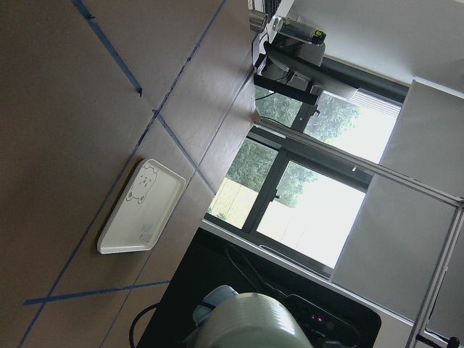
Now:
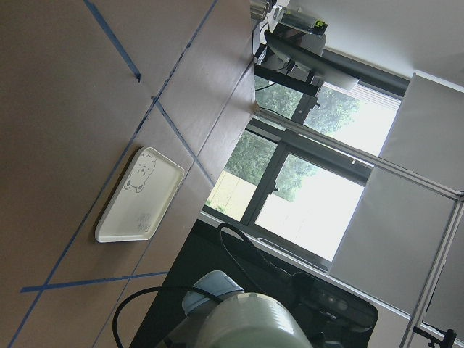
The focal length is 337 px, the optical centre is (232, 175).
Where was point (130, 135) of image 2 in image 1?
[132, 147]
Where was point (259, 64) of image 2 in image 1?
[259, 73]
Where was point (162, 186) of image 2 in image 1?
[163, 196]
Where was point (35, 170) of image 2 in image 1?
[38, 184]
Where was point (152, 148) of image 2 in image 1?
[153, 160]
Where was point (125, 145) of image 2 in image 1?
[127, 157]
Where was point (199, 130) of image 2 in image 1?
[199, 140]
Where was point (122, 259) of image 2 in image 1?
[123, 270]
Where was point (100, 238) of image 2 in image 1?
[102, 250]
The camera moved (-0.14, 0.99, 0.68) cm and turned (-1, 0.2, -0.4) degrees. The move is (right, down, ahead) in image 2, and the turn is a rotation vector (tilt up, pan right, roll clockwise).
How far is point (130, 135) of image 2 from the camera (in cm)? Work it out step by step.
In image 1: (132, 147)
Lens distortion: small
Without the rotation = (132, 147) rotated by (1, -0.2, 0.4) degrees = (131, 140)
Disparity in y = 140 - 135 = 5 px, too small to triangulate
Depth by eye: about 63.7 cm
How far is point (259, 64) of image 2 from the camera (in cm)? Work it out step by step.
In image 1: (259, 73)
Lens distortion: small
Without the rotation = (259, 73) rotated by (1, -0.2, 0.4) degrees = (259, 67)
Disparity in y = 67 - 64 = 3 px, too small to triangulate
Depth by eye: about 127.0 cm
